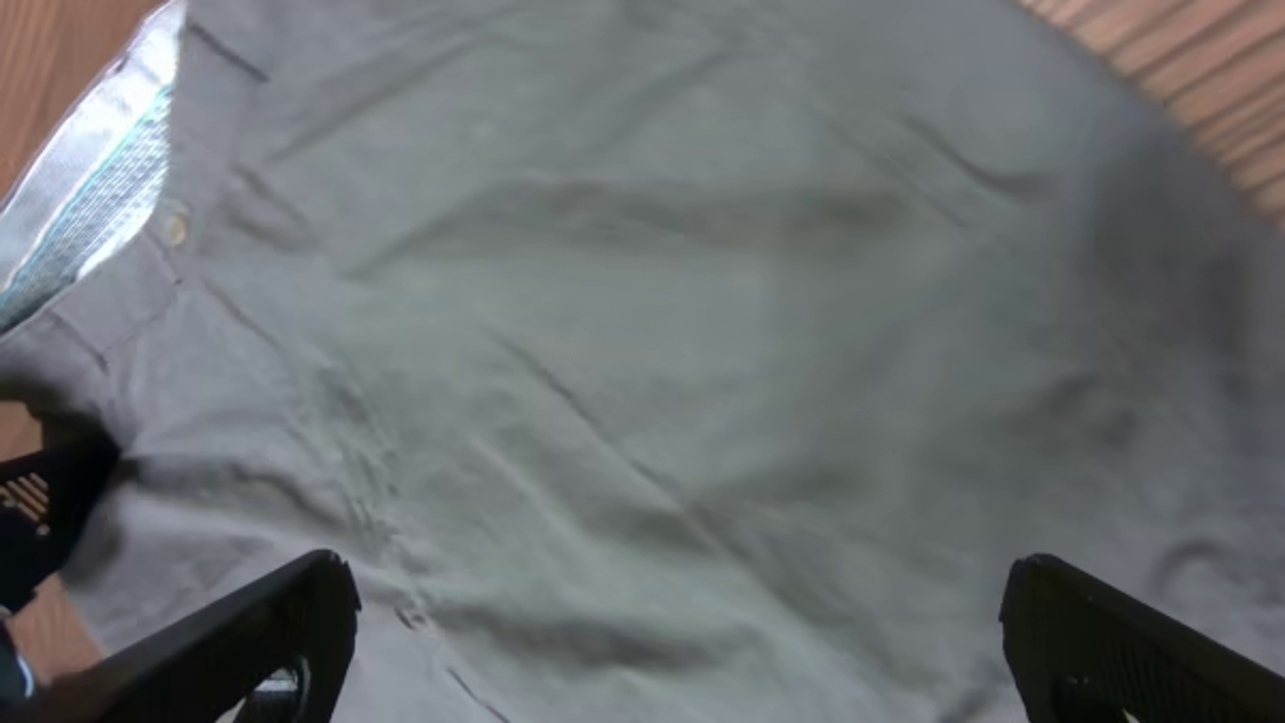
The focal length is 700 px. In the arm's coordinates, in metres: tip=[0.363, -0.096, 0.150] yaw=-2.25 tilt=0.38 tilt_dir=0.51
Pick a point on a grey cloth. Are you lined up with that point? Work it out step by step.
Grey cloth: at (715, 304)
Spot straight below the gripper: (841, 315)
Error right in the picture ≈ -0.045 m
Error up in the picture ≈ -0.002 m
Picture right, in the arm's axes = (cos(yaw), sin(yaw)) = (cos(-2.25), sin(-2.25)) = (-0.628, -0.778)
Picture up, in the arm's axes = (-sin(yaw), cos(yaw)) = (0.778, -0.628)
Move = error right × picture right + error up × picture up = -0.045 × (-0.628, -0.778) + (-0.002) × (0.778, -0.628) = (0.027, 0.036) m
Goal = tip + move = (0.363, -0.096) + (0.027, 0.036) = (0.390, -0.060) m
Distance to move = √(0.027² + 0.036²) = 0.045 m
Lined up (within 0.02 m)? 0.045 ≥ 0.02, so no
